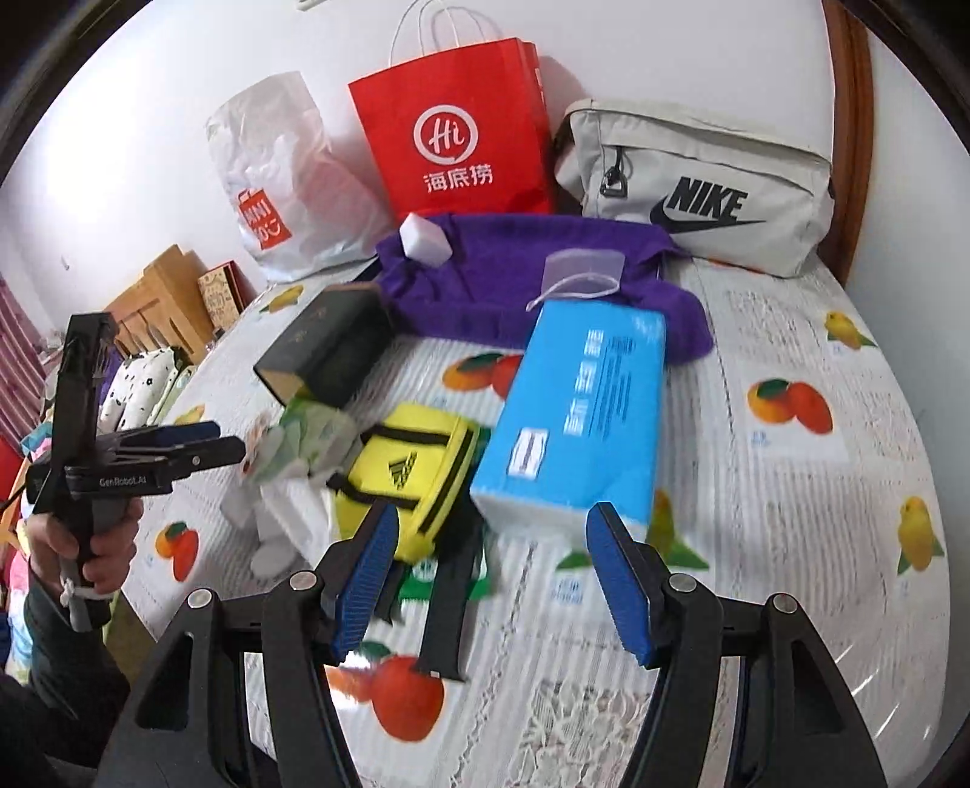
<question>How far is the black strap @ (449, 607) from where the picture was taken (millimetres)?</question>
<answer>183</answer>
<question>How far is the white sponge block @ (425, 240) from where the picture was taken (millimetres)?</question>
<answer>394</answer>
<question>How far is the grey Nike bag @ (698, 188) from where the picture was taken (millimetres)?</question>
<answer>307</answer>
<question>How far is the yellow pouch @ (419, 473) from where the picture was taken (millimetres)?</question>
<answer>217</answer>
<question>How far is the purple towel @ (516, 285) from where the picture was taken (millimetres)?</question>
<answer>374</answer>
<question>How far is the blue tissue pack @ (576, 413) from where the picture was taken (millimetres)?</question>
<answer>187</answer>
